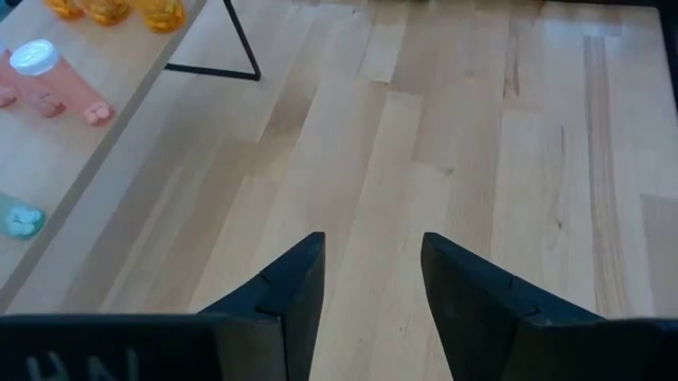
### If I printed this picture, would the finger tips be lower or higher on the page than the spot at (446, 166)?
In the picture, the finger tips appear lower than the spot at (446, 166).

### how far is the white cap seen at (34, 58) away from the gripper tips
It's 25.6 centimeters.

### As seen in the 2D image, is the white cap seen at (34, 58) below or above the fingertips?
In the 2D image, the white cap seen at (34, 58) is above the fingertips.

